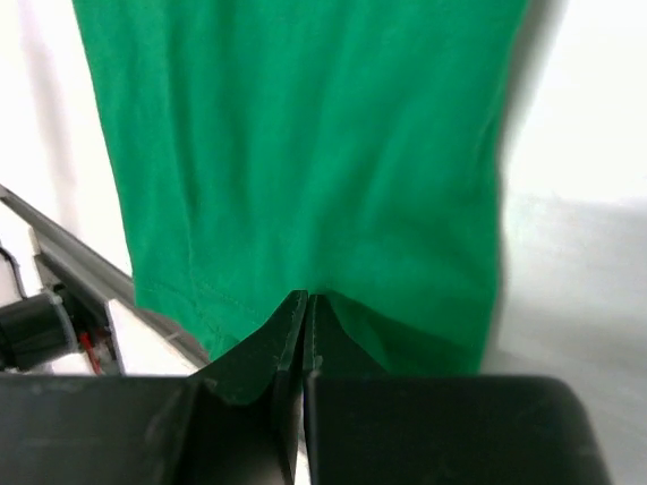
the point at 450,197 distance from viewpoint: 11.0 cm
the point at 156,203 or the point at 267,194 in front: the point at 267,194
the point at 350,180 distance from lens: 13.1 cm
the point at 445,253 z distance from camera: 11.5 cm
the point at 350,180 → the point at 156,203 length: 13.8 cm
real distance the point at 645,168 to the point at 450,197: 4.0 cm
depth to the point at 645,168: 8.3 cm
